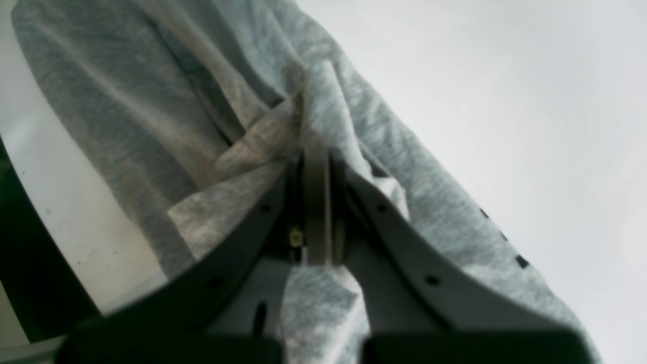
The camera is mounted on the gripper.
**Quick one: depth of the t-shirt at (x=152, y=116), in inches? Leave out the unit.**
8.1

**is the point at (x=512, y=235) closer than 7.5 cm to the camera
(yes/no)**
no

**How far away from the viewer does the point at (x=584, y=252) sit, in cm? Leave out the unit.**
16.5

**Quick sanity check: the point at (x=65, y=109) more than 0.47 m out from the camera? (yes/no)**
no

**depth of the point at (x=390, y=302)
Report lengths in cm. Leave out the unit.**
6.8

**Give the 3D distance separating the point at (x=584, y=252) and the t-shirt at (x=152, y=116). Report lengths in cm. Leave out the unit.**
30.2

